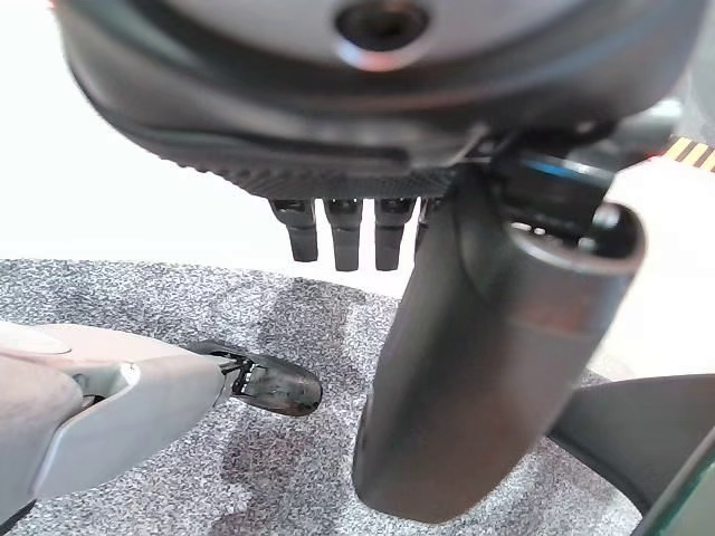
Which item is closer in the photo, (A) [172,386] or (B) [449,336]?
(B) [449,336]

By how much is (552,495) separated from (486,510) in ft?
0.378

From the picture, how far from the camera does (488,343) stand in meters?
0.051

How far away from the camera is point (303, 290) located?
1.633 ft

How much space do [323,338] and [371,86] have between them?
1.531 feet

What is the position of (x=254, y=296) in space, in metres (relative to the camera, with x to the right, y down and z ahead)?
(-0.170, 0.021, 0.480)

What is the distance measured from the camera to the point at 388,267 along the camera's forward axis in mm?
200

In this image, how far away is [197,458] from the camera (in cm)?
43.0

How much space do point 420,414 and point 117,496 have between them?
51.9 cm

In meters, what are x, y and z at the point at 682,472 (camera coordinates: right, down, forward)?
(0.181, 0.112, 0.195)

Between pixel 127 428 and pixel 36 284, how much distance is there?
393 mm

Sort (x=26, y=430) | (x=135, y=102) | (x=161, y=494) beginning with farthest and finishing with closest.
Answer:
(x=161, y=494)
(x=26, y=430)
(x=135, y=102)

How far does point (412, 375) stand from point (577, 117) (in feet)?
0.157

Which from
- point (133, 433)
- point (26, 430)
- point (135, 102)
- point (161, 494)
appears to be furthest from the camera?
point (161, 494)

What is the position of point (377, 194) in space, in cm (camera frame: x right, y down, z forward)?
(0.1, -2.4, 9.4)

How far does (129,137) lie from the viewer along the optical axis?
0.055 metres

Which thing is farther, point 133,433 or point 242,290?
point 242,290

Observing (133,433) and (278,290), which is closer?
(133,433)

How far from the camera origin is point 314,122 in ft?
0.164

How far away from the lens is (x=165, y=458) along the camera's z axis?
422 millimetres

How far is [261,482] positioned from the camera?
0.440 metres

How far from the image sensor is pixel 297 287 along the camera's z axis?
49.7cm

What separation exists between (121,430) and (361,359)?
34.8 cm
